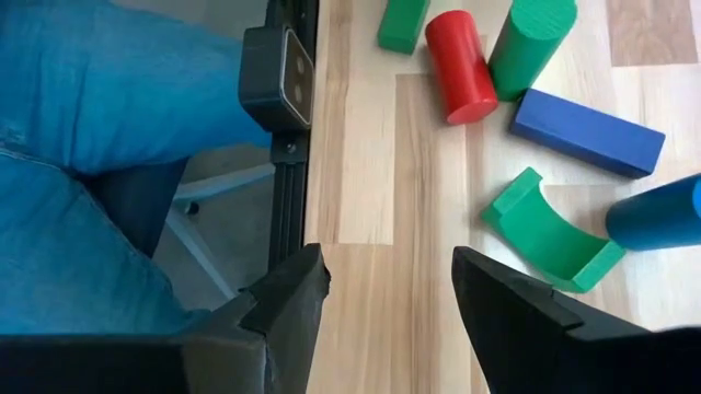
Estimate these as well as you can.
Prompt: If the image centre were the origin and the x-axis pointed left, would the blue cylinder at pixel <657, 213>'s x value be positive or negative?
A. negative
B. positive
Response: A

Prompt: If the green arch at pixel <548, 229> were nudged slightly to the right in the image, would the gap between it and the blue cylinder at pixel <657, 213> in the photo shrink?
A. yes
B. no
Response: A

Prompt: If the arm was aimed at the green arch at pixel <548, 229> but stopped at the black frame rail at pixel <287, 164>, on which side of its target did it miss, left or right?
A. right
B. left
Response: B

Prompt: To bring the black frame rail at pixel <287, 164> within the gripper's grasp, should the gripper travel toward the camera image's right side?
A. yes
B. no
Response: B

